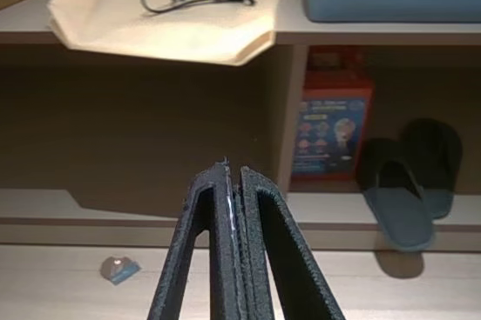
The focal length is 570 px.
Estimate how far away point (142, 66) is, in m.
1.320
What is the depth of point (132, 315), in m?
0.950
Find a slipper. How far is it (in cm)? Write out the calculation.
Pixel: (387, 183)
Edge pixels: (370, 206), (418, 185)
Span in pixels = √((418 − 370)² + (206 − 185)²) = 52 px
Actual span ≈ 9.0 cm
Depth = focal length × actual span / span in pixels = 570 × 9.0 / 52 = 98.7 cm
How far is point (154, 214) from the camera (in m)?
1.010
